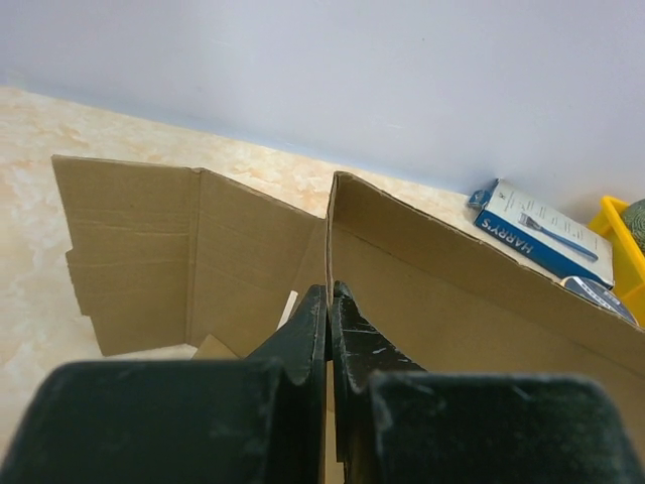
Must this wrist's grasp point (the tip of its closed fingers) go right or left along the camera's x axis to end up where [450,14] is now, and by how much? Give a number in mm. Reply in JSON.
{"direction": "right", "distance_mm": 141}

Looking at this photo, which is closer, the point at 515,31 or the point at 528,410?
the point at 528,410

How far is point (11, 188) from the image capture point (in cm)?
36.9

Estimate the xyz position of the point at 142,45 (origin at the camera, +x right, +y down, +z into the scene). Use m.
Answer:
(-0.216, -0.230, 0.455)

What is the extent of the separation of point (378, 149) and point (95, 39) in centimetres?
37.7

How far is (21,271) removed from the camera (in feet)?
1.040

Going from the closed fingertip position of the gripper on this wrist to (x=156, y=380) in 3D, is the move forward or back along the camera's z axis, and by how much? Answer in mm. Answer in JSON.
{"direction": "back", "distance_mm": 116}

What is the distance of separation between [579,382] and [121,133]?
533 millimetres

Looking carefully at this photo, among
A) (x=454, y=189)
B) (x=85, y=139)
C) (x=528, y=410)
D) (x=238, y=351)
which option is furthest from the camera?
(x=454, y=189)

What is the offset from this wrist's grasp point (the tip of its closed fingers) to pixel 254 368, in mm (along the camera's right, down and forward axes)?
(-7, -8, -115)

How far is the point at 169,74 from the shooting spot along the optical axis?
0.481m

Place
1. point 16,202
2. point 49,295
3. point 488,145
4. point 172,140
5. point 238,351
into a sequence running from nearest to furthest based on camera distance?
point 238,351
point 49,295
point 16,202
point 172,140
point 488,145

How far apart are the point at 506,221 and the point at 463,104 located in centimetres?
16.9

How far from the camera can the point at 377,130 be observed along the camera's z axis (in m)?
0.551

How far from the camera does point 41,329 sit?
0.291 m

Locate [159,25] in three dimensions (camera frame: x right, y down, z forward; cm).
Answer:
(-19.0, -24.6, 44.1)

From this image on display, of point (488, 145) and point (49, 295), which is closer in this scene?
point (49, 295)

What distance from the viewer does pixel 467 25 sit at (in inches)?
17.96

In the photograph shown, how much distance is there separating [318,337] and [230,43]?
1.509 ft

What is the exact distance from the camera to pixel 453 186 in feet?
2.031

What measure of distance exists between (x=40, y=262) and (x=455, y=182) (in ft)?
1.771

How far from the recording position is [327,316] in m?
0.111

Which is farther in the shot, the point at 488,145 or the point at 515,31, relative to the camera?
the point at 488,145

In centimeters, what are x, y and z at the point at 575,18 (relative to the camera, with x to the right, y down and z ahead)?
(29.1, -26.2, 45.6)

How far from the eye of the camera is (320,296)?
12.8 centimetres

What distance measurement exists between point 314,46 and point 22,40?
33.4 centimetres

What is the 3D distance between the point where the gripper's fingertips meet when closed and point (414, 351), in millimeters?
79
